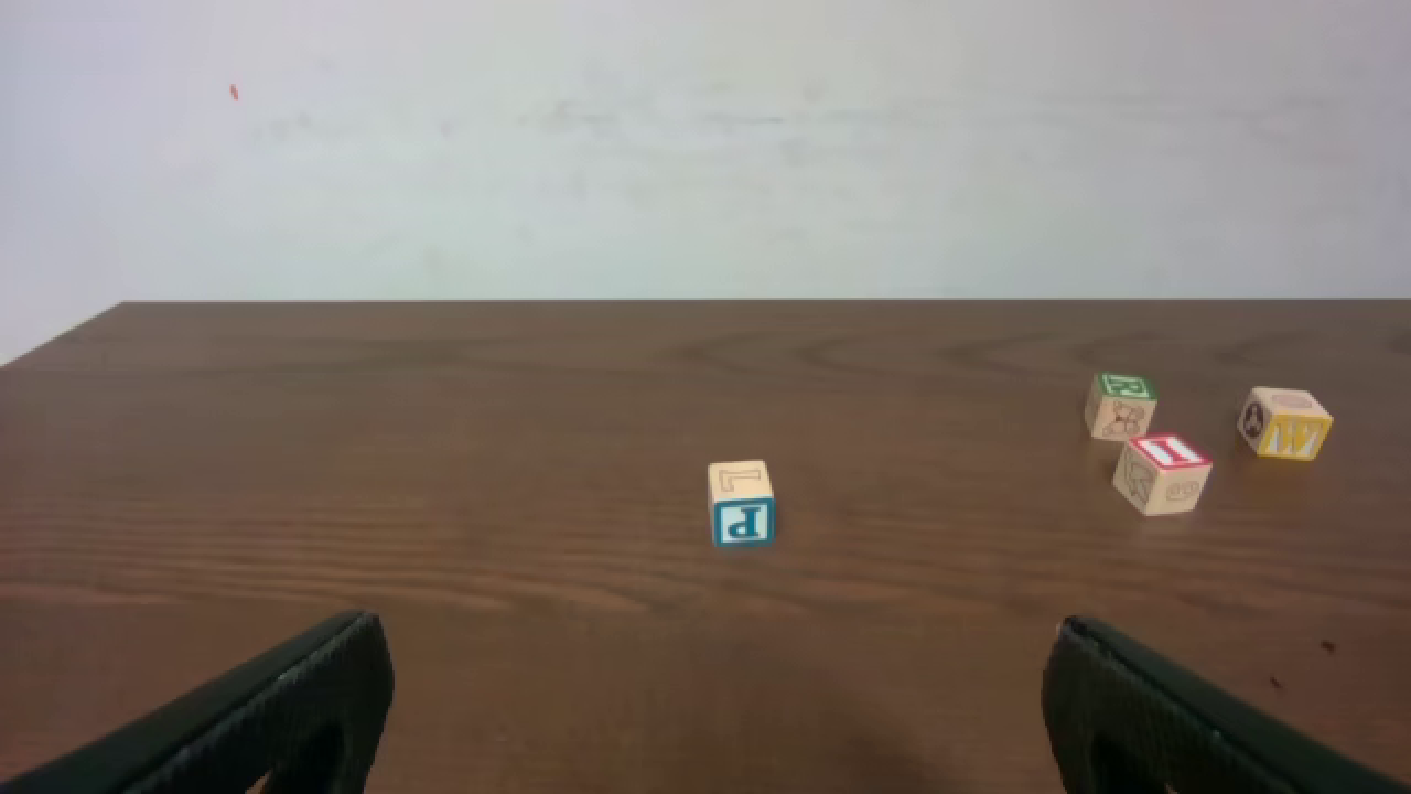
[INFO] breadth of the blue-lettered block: 31 millimeters
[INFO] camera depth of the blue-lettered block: 347 millimeters
